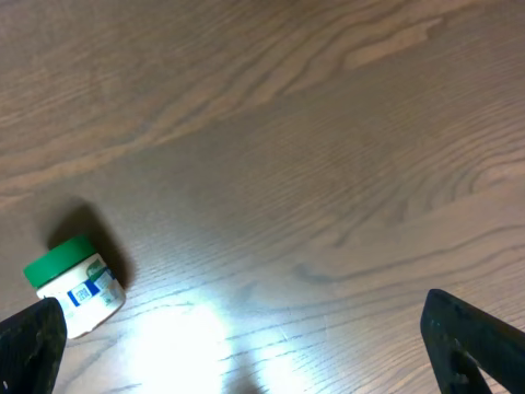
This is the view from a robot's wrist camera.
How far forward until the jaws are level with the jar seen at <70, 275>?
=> 7.5 inches
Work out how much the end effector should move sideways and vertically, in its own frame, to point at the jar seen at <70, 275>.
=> 6.0 inches left and 5.1 inches down
